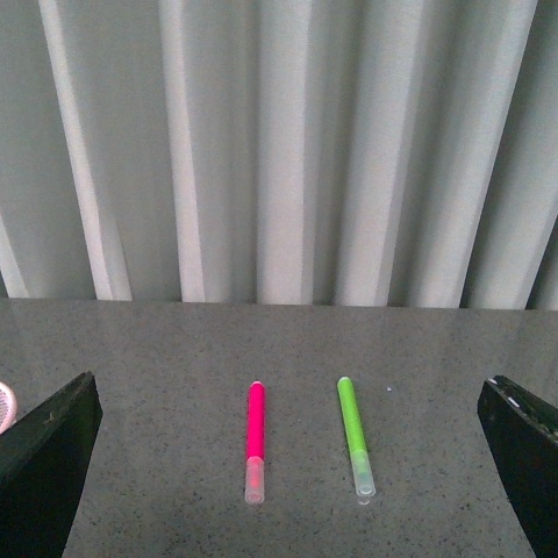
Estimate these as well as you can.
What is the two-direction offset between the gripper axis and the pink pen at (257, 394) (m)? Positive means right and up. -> [0.005, -0.263]
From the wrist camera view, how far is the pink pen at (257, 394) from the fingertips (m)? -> 0.380
